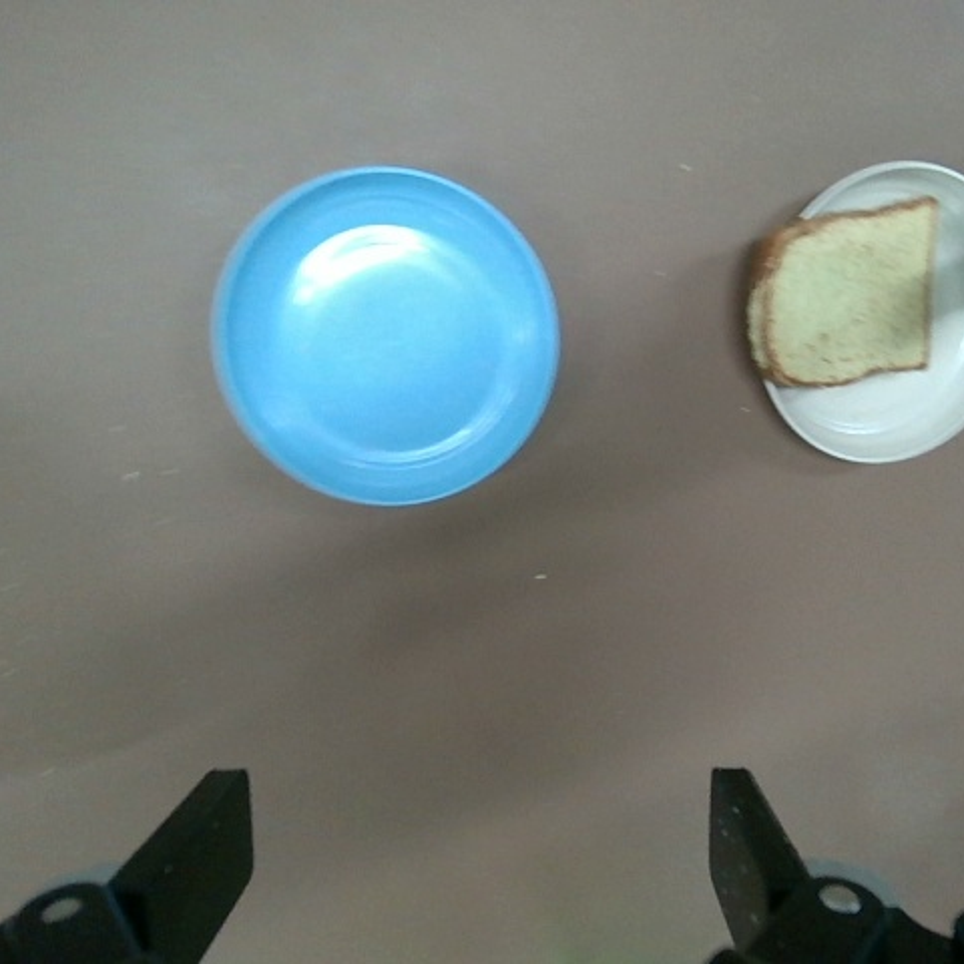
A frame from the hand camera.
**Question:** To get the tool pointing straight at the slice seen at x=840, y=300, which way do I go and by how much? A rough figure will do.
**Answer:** 21 cm right, 15 cm up

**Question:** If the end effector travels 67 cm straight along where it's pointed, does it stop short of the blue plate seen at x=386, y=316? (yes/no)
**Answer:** no

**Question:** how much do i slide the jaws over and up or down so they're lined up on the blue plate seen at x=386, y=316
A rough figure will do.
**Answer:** 8 cm left, 14 cm up

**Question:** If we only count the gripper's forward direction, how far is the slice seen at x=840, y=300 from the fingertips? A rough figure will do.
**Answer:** 35 cm

